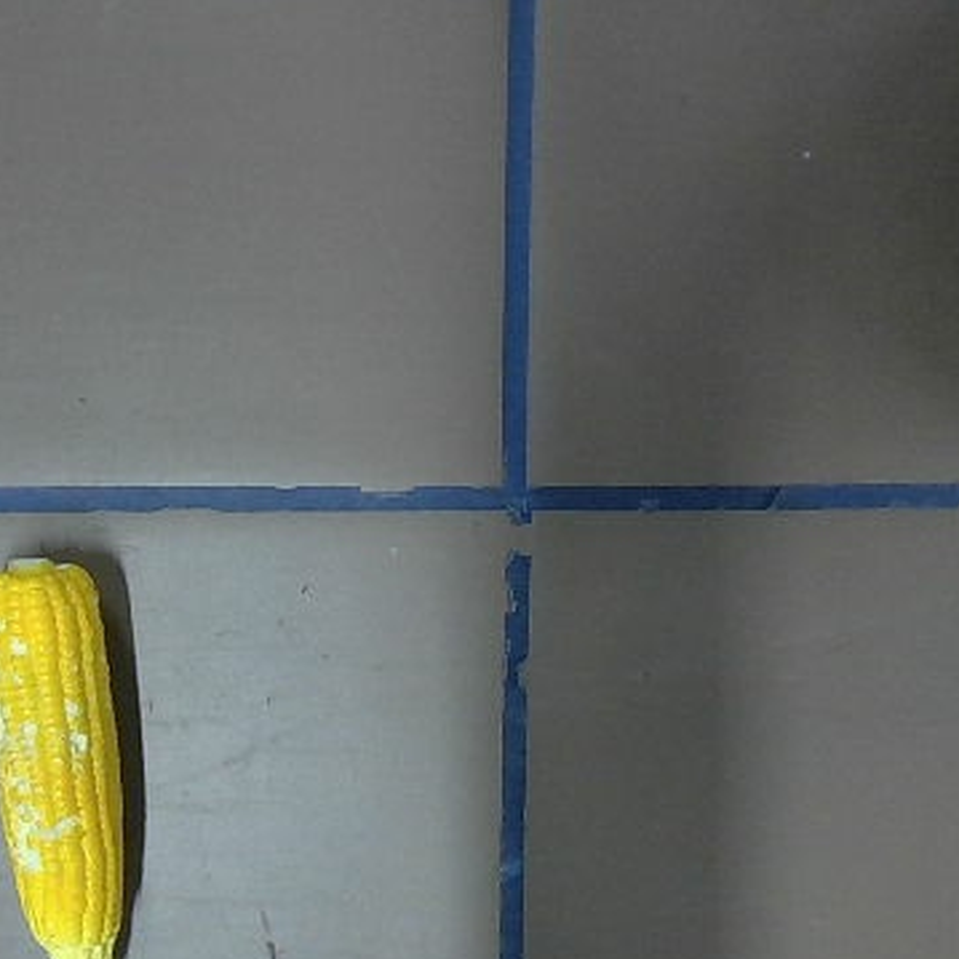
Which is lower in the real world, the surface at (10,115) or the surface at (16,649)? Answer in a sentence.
It's the surface at (10,115).
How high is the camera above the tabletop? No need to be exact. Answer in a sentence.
The camera is at 20 in.
